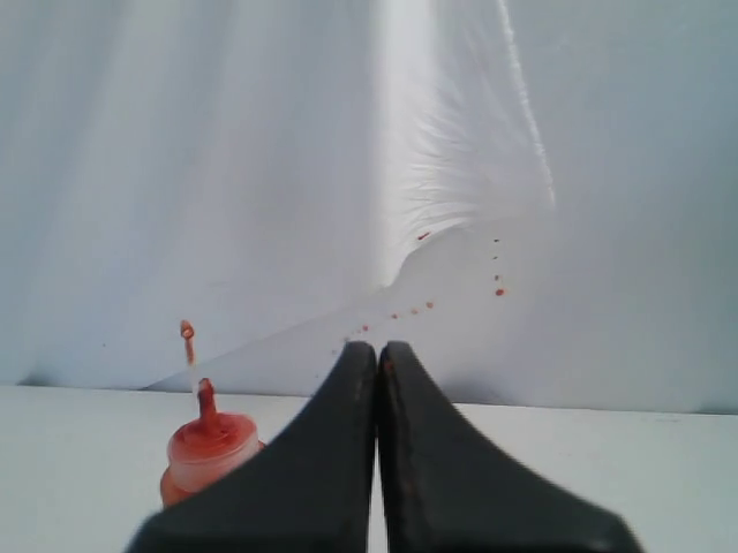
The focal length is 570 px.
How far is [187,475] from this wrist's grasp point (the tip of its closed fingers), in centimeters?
25.7

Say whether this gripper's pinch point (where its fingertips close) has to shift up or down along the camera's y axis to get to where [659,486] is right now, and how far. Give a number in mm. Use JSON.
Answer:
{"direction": "down", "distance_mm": 178}

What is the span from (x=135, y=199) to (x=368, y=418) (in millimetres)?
658

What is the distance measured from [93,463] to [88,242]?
26.4 cm

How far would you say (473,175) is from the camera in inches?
23.14

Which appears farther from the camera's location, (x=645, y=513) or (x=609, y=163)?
(x=609, y=163)

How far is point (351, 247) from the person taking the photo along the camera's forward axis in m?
0.612

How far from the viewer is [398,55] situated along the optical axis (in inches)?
21.18

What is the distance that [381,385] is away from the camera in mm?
101

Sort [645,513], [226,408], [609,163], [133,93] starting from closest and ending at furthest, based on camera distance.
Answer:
1. [645,513]
2. [609,163]
3. [133,93]
4. [226,408]

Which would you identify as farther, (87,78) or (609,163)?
(87,78)

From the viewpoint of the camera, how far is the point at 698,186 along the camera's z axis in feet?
1.817

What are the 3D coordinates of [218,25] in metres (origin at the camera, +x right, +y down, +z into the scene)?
(-0.152, -0.232, 0.582)

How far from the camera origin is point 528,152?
0.573 m

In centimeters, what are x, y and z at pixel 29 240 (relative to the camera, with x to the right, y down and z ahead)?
(-43.6, -1.7, 73.8)

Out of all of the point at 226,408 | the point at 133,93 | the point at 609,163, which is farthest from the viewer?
the point at 226,408

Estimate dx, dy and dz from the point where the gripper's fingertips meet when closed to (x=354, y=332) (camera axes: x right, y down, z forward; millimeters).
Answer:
(-18, 61, 563)

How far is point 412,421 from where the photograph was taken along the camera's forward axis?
83 millimetres

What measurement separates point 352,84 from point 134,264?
363mm

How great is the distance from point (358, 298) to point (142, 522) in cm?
29.5

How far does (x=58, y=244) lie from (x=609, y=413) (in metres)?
0.694

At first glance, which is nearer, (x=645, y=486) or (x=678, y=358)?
(x=645, y=486)

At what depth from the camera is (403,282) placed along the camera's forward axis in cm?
65.0

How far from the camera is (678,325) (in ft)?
1.969

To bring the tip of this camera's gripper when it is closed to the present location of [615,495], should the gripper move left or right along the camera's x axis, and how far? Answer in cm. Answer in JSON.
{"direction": "right", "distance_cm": 21.9}

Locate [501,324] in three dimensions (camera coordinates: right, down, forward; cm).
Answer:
(15.1, 8.1, 64.6)

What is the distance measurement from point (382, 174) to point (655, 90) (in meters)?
0.267
